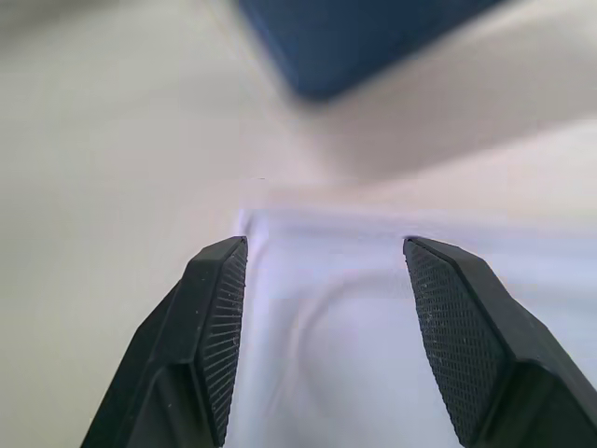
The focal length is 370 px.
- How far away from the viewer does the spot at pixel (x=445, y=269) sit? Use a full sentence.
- The photo places the spot at pixel (x=445, y=269) at a depth of 0.076 meters.
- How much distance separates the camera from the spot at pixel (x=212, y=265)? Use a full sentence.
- Looking through the camera, the spot at pixel (x=212, y=265) is about 0.074 meters away.
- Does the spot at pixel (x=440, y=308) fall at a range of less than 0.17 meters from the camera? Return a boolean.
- true
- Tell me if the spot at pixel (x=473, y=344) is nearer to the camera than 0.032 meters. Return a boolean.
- false
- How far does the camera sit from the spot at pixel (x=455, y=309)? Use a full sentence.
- From the lens, the spot at pixel (x=455, y=309) is about 0.071 meters away.
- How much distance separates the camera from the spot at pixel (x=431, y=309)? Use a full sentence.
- The camera is separated from the spot at pixel (x=431, y=309) by 0.084 meters.
